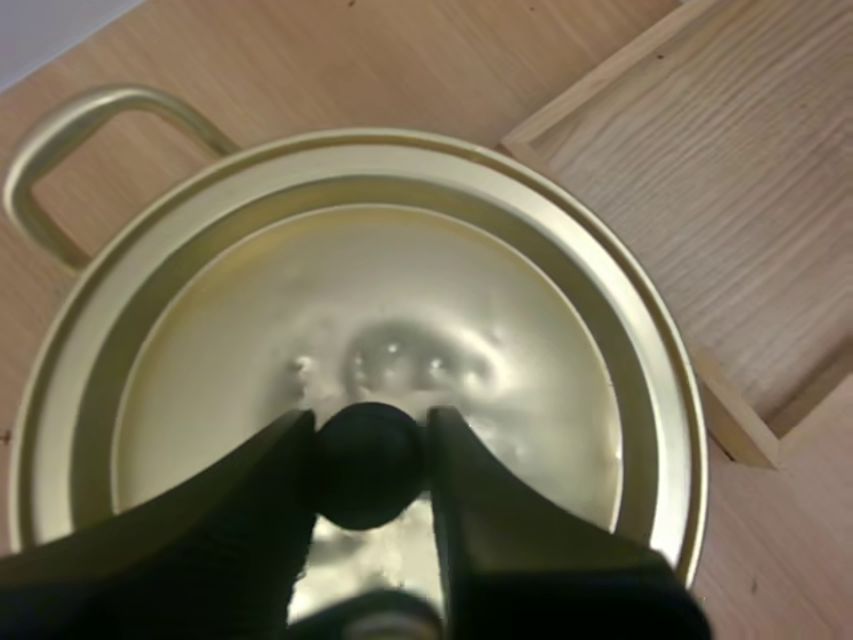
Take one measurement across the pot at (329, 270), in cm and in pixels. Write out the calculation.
Actual size ≈ 15.8 cm
Opposite edges: (59, 316), (684, 348)
Size in the image = sqrt((684 - 59)^2 + (348 - 316)^2) = 626 px
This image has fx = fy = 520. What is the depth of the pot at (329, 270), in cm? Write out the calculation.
Depth = focal length * actual size / size in the image = 520 * 15.8 / 626 = 13.1 cm
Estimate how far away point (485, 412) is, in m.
0.14
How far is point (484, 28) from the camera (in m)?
0.23
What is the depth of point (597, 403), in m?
0.14
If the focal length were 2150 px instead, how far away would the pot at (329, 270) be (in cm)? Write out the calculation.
Depth = focal length * actual size / size in the image = 2150 * 15.8 / 626 = 54.3 cm
